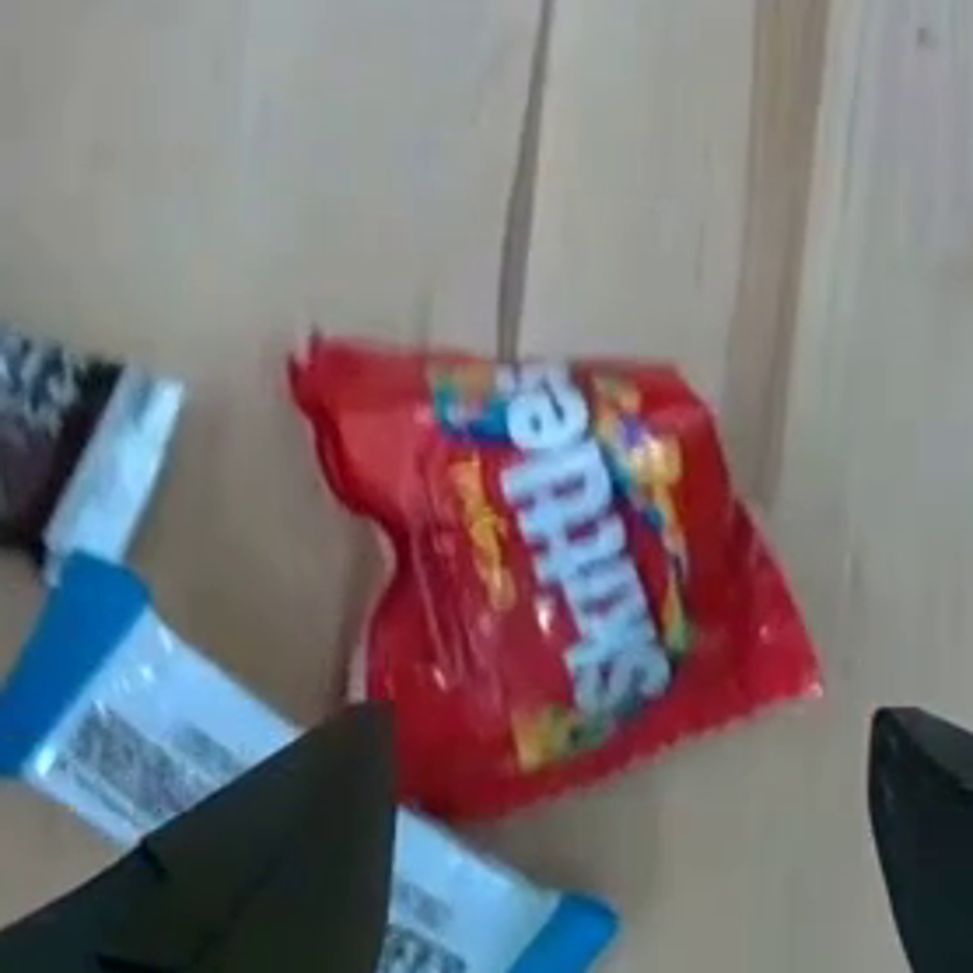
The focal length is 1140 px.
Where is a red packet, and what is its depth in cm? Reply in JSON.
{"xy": [558, 582], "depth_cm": 14.8}
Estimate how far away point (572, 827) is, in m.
0.173
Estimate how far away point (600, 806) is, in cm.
17.4
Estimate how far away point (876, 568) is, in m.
0.182
